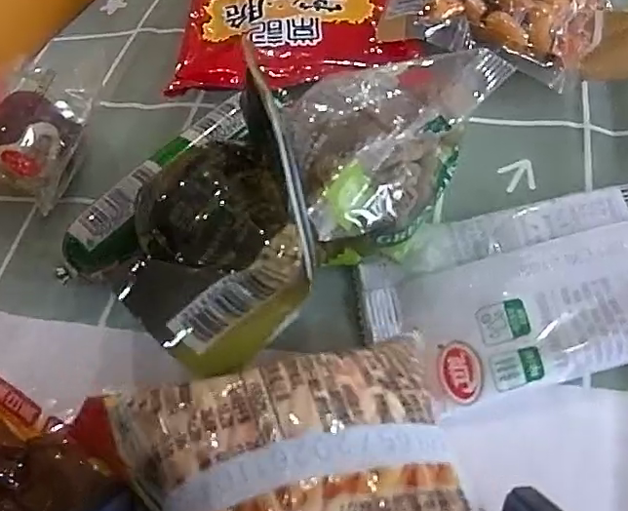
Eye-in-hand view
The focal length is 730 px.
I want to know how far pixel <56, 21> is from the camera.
32.1 cm
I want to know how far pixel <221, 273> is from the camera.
16.2 cm
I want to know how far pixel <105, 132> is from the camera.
27.1 cm
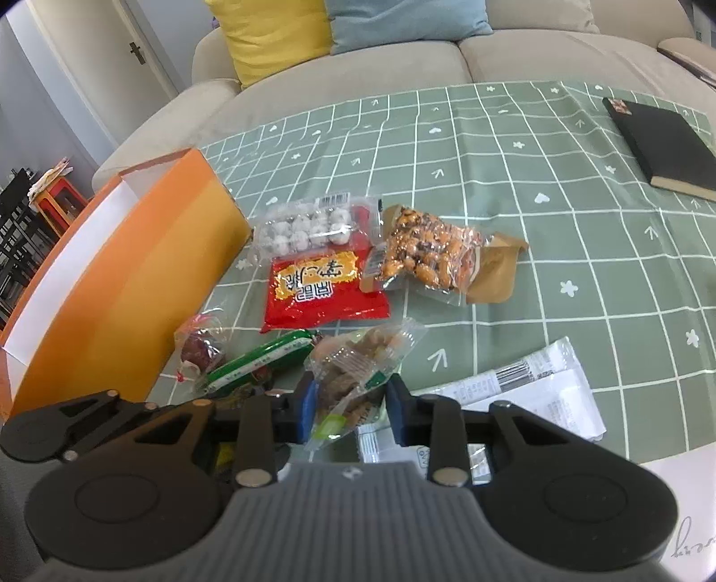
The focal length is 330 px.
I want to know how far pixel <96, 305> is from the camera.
20.3 cm
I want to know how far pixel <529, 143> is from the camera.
29.6 cm
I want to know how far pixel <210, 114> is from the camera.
84.2 cm
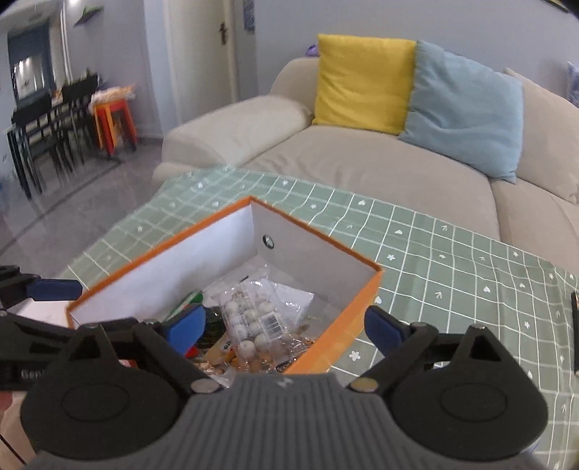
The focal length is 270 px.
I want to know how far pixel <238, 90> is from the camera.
255.9 cm
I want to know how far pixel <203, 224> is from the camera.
33.5 cm
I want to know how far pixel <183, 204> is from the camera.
58.1 cm
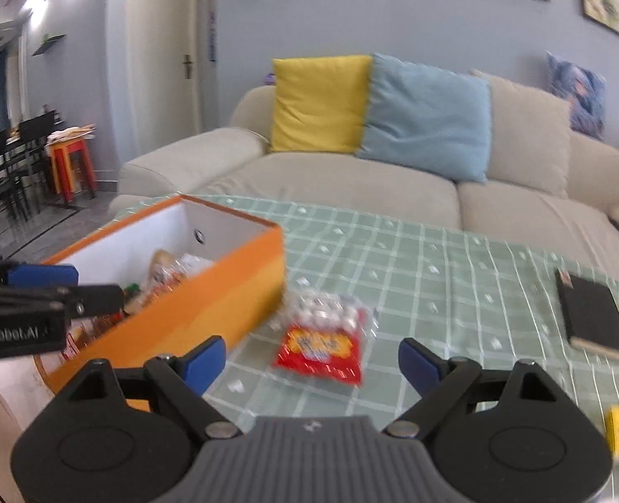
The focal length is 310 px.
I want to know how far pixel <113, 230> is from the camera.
37.0 cm
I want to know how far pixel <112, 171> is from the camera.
205.1 cm
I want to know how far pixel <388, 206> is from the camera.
68.9 cm
